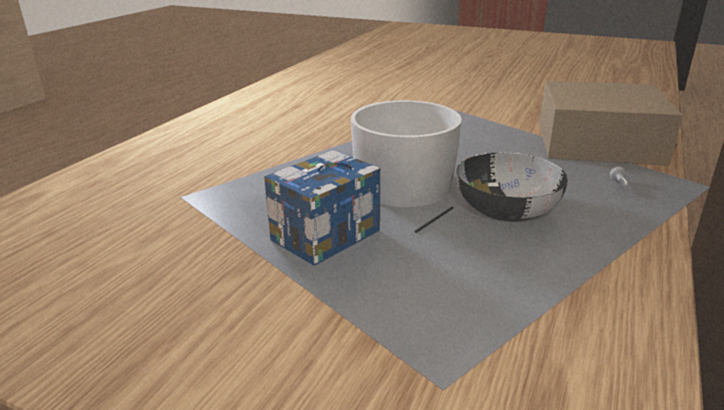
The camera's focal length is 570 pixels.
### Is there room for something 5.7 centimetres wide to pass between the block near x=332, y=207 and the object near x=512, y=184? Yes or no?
yes

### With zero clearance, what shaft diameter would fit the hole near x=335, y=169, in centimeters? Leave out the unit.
3.7

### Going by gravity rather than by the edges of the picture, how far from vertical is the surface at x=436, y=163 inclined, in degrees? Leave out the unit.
4

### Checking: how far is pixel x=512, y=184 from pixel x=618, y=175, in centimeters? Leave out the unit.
14.2

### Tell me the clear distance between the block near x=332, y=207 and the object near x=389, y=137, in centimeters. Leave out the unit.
4.0

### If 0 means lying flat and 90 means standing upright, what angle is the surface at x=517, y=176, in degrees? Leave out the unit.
54

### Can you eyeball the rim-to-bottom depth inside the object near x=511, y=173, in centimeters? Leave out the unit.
4.1

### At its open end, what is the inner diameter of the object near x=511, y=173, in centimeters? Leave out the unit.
12.6

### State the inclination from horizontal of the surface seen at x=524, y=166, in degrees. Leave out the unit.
74

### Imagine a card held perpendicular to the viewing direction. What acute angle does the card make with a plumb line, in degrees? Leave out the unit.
28

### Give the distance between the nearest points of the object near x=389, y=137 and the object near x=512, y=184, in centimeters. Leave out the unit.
0.6

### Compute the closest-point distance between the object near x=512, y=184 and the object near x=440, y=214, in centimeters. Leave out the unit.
1.7

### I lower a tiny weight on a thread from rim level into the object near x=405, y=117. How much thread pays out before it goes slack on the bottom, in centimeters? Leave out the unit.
8.9

